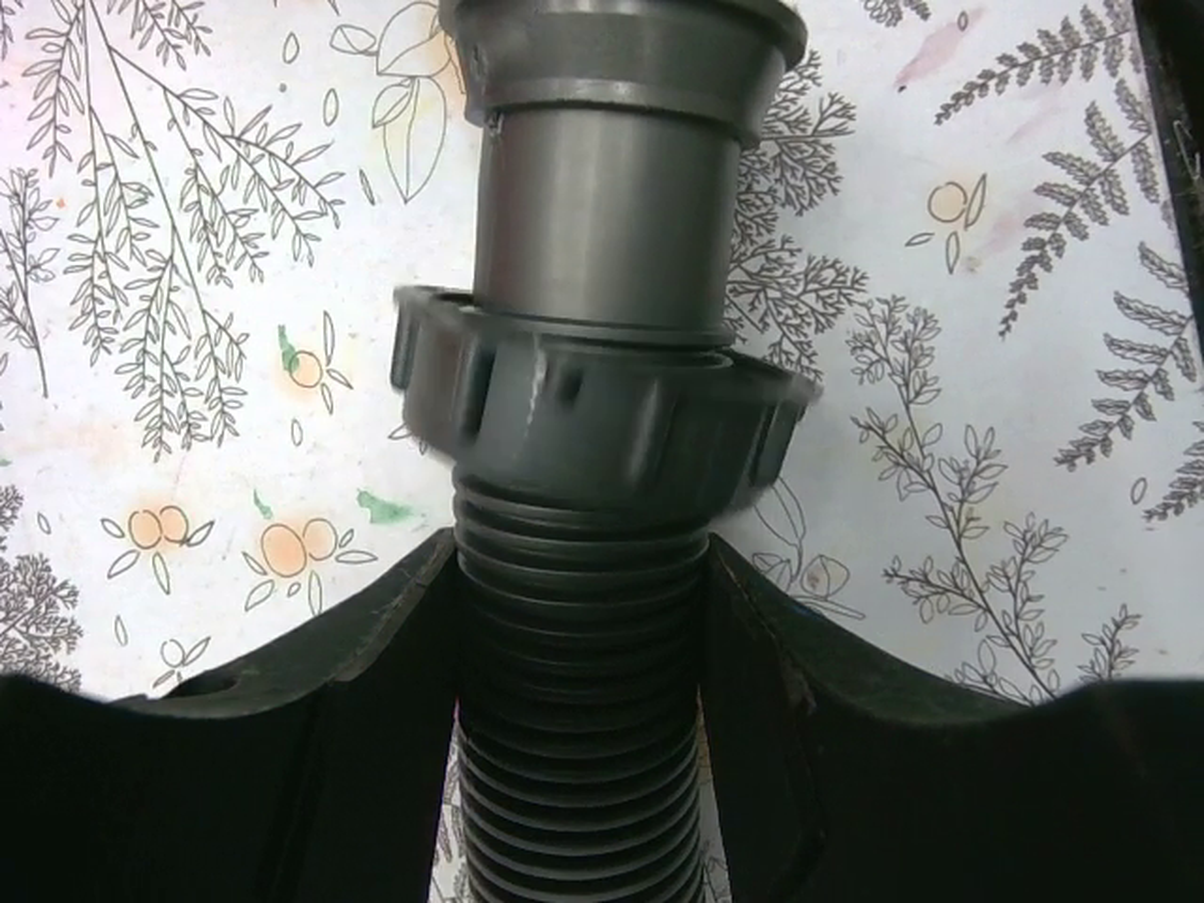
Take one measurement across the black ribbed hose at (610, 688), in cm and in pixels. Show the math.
True size ≈ 3.9 cm
Edges: (461, 688), (695, 688)
Size in pixels = 695 − 461 = 234 px
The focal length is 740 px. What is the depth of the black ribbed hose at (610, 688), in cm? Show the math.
Depth = focal length × true size ÷ size in pixels = 740 × 3.9 ÷ 234 = 12.3 cm
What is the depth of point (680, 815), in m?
0.129
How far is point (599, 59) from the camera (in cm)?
8.6
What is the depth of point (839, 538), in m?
0.154
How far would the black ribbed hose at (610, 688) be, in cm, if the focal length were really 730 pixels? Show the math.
Depth = focal length × true size ÷ size in pixels = 730 × 3.9 ÷ 234 = 12.2 cm
